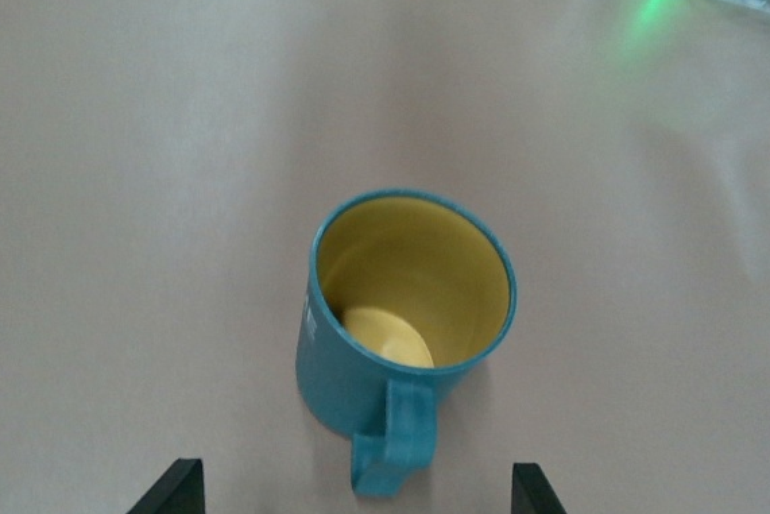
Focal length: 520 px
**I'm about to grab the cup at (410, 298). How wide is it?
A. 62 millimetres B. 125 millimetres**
A

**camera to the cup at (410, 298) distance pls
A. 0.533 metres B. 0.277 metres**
B

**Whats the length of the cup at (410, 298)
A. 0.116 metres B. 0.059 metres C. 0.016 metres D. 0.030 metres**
A

